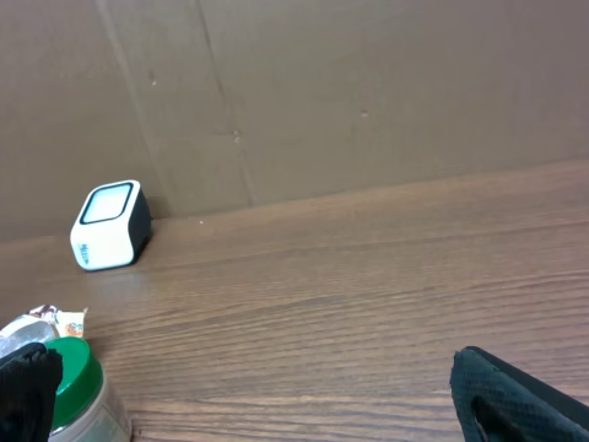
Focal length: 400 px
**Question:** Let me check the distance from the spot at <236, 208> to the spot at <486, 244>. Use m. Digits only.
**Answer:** 0.378

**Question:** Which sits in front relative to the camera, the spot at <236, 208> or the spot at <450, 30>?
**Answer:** spot at <450, 30>

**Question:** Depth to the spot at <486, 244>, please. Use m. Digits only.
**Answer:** 0.437

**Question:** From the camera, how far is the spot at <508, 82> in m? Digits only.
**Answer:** 0.535

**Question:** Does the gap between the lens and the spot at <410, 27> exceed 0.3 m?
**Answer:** Yes.

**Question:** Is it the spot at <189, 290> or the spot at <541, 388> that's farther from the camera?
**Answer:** spot at <189, 290>

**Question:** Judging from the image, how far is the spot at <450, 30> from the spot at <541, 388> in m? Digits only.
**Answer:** 0.536

